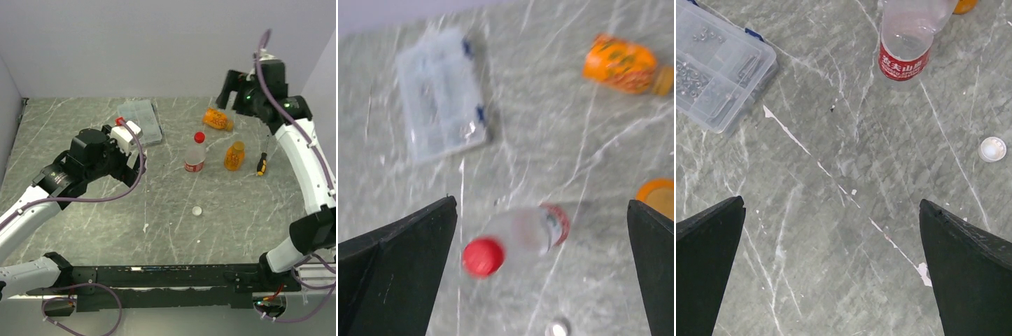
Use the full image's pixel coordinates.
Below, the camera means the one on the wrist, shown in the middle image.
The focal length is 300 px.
(1) Along the approach vector, what's the offset from the TCP to the orange cap @ x=664, y=199, in millimeters? A rough figure will do.
Solution: 91mm along the approach axis.
(2) Are my fingertips within 70mm of the bottle @ x=526, y=229?
Solution: No
(3) How much lateral travel brings the tool tip in line with the orange cap @ x=664, y=199, in millimeters? A rough figure will do.
Solution: 119mm right or so.
